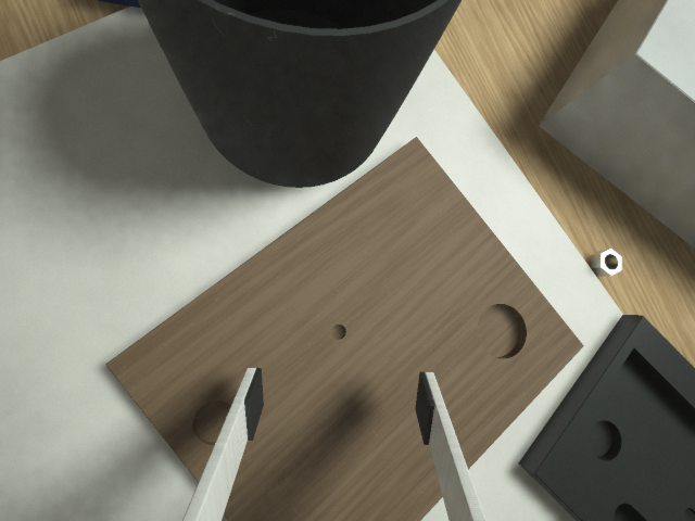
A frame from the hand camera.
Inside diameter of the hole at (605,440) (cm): 2 cm
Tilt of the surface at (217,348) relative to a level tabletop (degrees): 0°
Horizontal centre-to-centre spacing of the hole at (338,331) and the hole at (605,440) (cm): 17 cm
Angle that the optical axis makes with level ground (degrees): 77°
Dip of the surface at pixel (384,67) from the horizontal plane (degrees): 90°
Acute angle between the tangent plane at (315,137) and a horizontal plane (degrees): 89°
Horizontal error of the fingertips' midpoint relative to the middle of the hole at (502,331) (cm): 10 cm
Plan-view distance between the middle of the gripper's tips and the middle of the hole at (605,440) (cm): 17 cm
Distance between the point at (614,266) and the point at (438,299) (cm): 13 cm
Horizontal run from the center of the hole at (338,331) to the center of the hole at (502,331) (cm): 10 cm
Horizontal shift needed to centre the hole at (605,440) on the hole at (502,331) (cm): 9 cm
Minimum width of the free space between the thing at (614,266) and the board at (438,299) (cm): 5 cm
